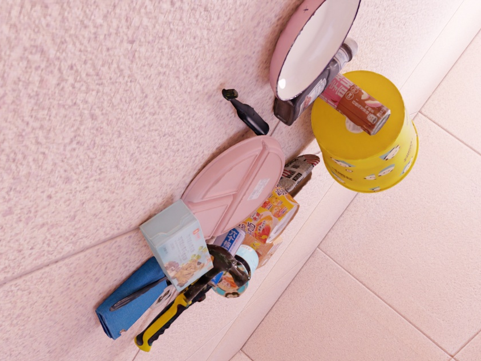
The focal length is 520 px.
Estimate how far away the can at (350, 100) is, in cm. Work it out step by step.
Opposite edges: (328, 84), (383, 125)
Physical size parallel to the image plane ≈ 12.6 cm
Size in the image = √((383 - 328)² + (125 - 84)²) = 69 px
Distance = focal length · physical size / size in the image = 520 · 12.6 / 69 = 95.0 cm
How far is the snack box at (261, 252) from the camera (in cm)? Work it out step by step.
Opposite edges: (242, 241), (282, 241)
Physical size parallel to the image plane ≈ 10.5 cm
Size in the image = 282 - 242 = 40 px
Distance = focal length · physical size / size in the image = 520 · 10.5 / 40 = 136.5 cm
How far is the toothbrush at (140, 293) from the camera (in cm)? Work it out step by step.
Opposite edges: (109, 310), (165, 277)
Physical size parallel to the image plane ≈ 10.8 cm
Size in the image = √((165 - 109)² + (310 - 277)²) = 65 px
Distance = focal length · physical size / size in the image = 520 · 10.8 / 65 = 86.4 cm
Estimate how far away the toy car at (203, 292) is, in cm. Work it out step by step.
Opposite edges: (222, 271), (187, 308)
Physical size parallel to the image plane ≈ 11.6 cm
Size in the image = √((222 - 187)² + (308 - 271)²) = 51 px
Distance = focal length · physical size / size in the image = 520 · 11.6 / 51 = 118.3 cm
